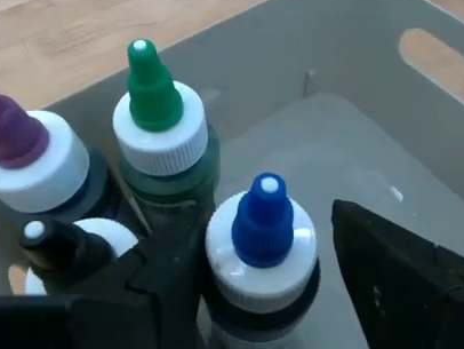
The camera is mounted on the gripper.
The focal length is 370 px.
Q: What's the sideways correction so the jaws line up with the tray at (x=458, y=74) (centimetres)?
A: Right: 14.2cm.
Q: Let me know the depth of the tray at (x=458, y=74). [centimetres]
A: Around 24.8cm.
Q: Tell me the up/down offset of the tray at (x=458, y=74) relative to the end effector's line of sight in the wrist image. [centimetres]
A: Up: 1.7cm.
